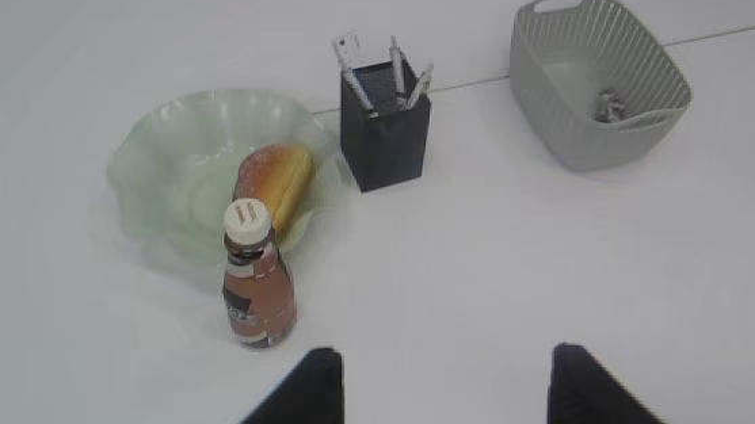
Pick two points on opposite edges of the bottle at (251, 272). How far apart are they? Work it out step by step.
True size ≈ 4.7 cm
Edge pixels: (224, 278), (285, 266)
Size in the image = sqrt((285 - 224)^2 + (278 - 266)^2) = 62 px
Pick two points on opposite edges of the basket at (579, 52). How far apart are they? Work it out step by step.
True size ≈ 17.7 cm
Edge pixels: (529, 119), (650, 32)
Size in the image = sqrt((650 - 529)^2 + (119 - 32)^2) = 149 px
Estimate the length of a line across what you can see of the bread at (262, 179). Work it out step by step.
True size ≈ 6.5 cm
Edge pixels: (239, 168), (301, 198)
Size in the image = sqrt((301 - 239)^2 + (198 - 168)^2) = 69 px
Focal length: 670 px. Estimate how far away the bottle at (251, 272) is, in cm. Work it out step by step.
Distance = focal length * true size / size in the image = 670 * 4.7 / 62 = 50.8 cm
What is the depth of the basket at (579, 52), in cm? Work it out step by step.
Distance = focal length * true size / size in the image = 670 * 17.7 / 149 = 79.6 cm
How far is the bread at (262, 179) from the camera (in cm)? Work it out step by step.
Distance = focal length * true size / size in the image = 670 * 6.5 / 69 = 63.1 cm
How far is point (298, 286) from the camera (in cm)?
64.0
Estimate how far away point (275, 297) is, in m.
0.540
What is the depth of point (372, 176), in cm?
69.9
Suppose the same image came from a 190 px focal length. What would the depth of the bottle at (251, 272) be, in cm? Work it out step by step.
Distance = focal length * true size / size in the image = 190 * 4.7 / 62 = 14.4 cm
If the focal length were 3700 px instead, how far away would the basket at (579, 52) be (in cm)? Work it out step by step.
Distance = focal length * true size / size in the image = 3700 * 17.7 / 149 = 439.5 cm
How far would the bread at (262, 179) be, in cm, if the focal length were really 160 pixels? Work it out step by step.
Distance = focal length * true size / size in the image = 160 * 6.5 / 69 = 15.1 cm
